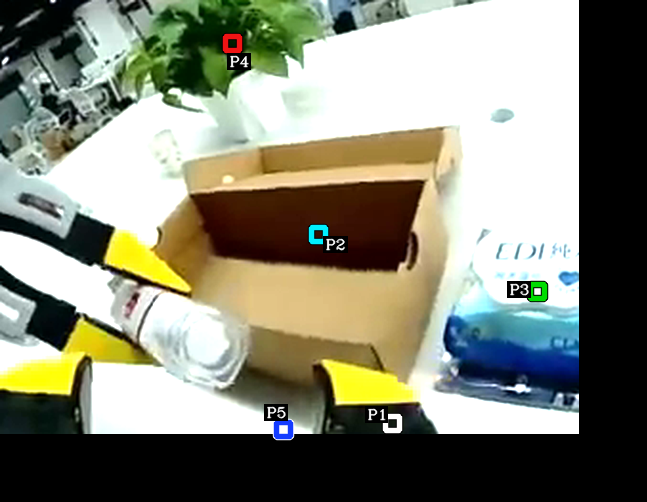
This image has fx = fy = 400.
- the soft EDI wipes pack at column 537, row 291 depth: 21.4 cm
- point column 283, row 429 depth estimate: 28.7 cm
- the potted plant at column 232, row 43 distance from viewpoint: 63.2 cm
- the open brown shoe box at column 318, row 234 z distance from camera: 41.1 cm
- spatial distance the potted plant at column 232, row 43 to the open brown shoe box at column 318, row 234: 40.0 cm
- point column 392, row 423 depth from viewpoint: 8.0 cm
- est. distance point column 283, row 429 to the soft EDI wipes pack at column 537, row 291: 20.6 cm
